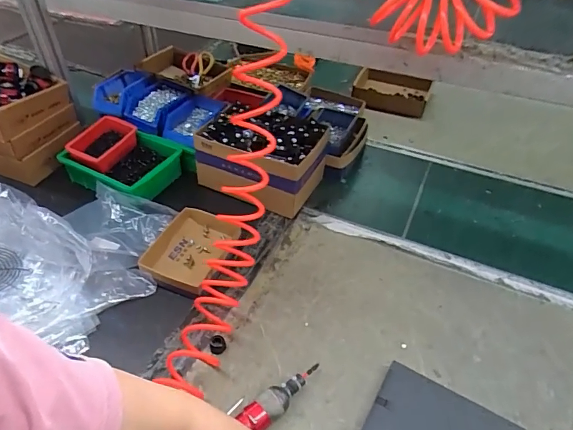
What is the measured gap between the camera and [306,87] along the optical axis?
1.154 m

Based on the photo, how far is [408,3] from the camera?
0.546 meters

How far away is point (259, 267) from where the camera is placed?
0.798 m

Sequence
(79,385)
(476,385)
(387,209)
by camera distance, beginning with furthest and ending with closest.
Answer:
(387,209)
(476,385)
(79,385)

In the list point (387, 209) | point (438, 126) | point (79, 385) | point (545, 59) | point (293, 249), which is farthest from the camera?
point (438, 126)

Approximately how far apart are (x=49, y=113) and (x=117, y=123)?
0.146 meters

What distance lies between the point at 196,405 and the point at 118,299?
43.3 cm

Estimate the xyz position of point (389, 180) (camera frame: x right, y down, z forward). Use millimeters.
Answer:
(242, -81, 995)

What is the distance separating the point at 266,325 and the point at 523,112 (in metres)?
0.877

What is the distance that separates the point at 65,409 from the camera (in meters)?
0.247

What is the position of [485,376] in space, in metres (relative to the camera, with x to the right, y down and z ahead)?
(0.306, 0.249, 0.659)

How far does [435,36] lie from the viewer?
1.926ft

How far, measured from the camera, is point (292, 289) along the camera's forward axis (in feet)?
2.508

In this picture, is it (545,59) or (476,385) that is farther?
(476,385)

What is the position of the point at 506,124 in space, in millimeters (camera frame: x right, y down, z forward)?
(562, -234, 1100)

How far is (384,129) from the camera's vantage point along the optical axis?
113.2 centimetres

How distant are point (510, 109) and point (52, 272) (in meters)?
1.155

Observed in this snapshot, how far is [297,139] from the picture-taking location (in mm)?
853

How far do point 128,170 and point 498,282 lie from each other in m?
0.808

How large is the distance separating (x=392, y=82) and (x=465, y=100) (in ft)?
0.710

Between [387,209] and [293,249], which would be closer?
[293,249]

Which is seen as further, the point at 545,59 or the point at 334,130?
the point at 334,130

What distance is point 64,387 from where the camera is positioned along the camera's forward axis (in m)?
0.253
